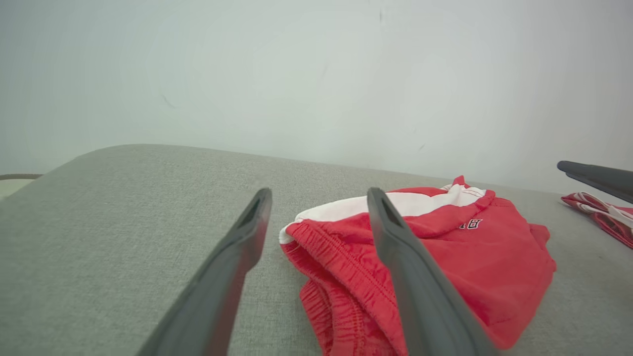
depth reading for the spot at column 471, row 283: 15.8 cm
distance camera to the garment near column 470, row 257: 19.0 cm
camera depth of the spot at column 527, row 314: 15.5 cm
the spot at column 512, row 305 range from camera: 14.9 cm
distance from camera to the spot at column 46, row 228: 19.0 cm
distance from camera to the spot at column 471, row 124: 51.9 cm
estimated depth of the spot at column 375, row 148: 53.1 cm
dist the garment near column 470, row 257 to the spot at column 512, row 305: 4.5 cm
